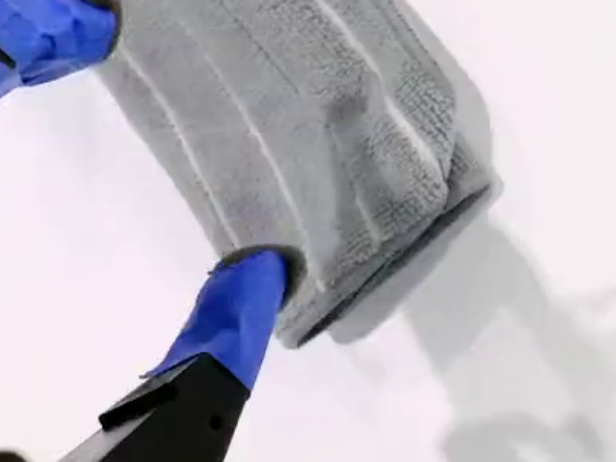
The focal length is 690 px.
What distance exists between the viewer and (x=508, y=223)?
0.703ft

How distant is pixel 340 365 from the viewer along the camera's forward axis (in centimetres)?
26.8

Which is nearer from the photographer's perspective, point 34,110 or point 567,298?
point 567,298

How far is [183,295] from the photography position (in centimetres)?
30.3

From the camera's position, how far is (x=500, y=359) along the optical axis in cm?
22.9

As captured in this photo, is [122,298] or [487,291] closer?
[487,291]

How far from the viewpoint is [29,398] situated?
391 millimetres

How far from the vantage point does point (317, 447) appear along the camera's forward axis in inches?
11.20

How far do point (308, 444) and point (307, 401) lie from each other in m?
0.019

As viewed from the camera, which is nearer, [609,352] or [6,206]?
[609,352]

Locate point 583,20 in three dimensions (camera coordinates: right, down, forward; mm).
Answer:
(75, -57, 183)

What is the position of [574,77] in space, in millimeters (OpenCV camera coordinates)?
(75, -43, 190)

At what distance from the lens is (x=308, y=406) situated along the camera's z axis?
28.2cm

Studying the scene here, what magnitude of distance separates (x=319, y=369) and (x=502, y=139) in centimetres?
11.9

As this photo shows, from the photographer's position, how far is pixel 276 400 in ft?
0.953

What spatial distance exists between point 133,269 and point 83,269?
35 millimetres

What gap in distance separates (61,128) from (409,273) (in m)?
0.180
